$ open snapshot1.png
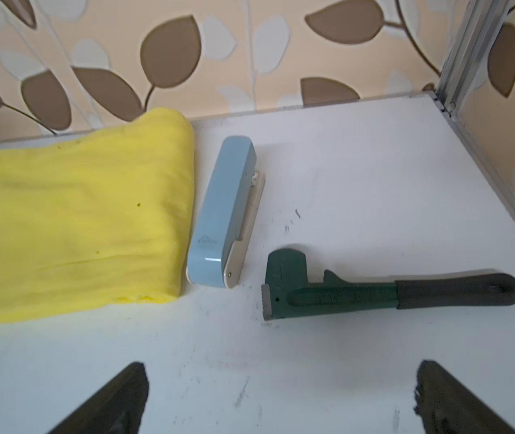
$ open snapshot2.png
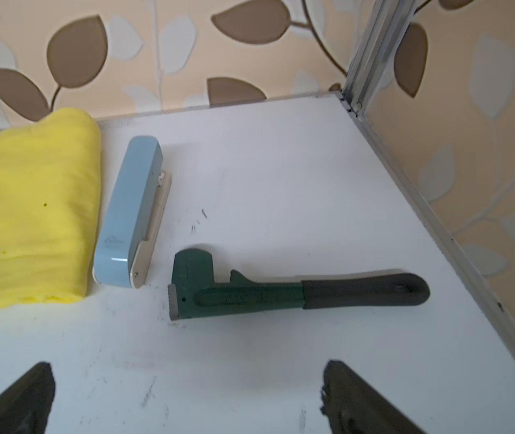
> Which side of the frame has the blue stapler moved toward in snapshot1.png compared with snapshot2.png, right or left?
Right.
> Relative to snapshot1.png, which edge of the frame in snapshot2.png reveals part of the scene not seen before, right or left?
Right.
